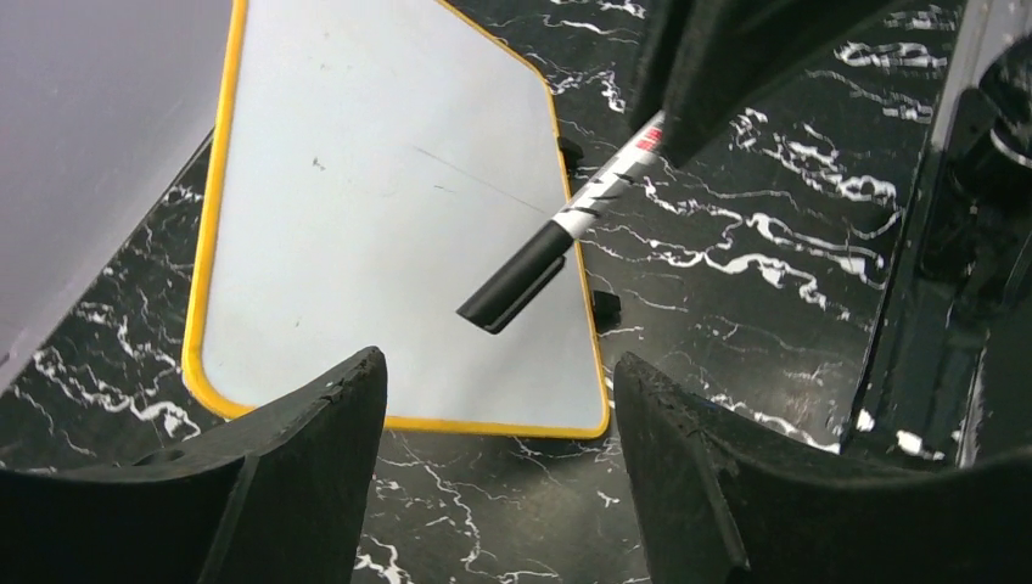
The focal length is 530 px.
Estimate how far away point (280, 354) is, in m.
0.226
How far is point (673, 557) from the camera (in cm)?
9.5
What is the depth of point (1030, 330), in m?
0.371
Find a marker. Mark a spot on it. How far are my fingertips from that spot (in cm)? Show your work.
Where the fingertips would meet: pixel (498, 360), depth: about 14.9 cm
Marker: pixel (521, 279), depth: about 15.7 cm
Forward = object depth - fingertip depth = 15.7 - 14.9 = 0.8 cm
Right of the fingertips: about 0.7 cm
Down from the fingertips: about -2.3 cm
Total distance = sqrt(forward^2 + right^2 + down^2) = sqrt(0.8^2 + 0.7^2 + (-2.3)^2) = 2.5 cm
